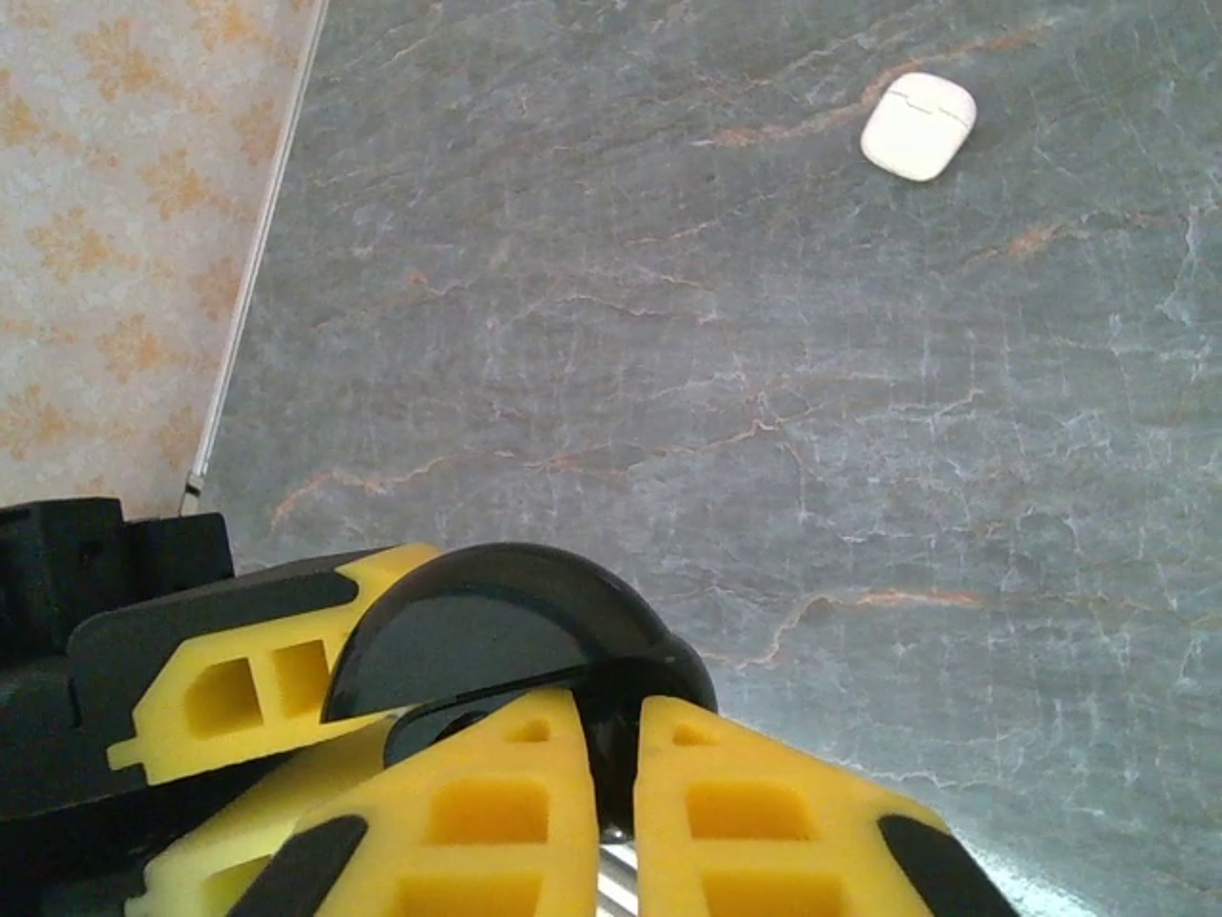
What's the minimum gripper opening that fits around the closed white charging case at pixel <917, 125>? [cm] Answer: ~5 cm.
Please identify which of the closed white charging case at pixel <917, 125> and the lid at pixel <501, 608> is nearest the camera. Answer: The lid.
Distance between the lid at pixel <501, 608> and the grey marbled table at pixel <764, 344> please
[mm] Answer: ~326 mm.
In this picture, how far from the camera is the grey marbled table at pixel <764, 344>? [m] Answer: ~0.40 m.
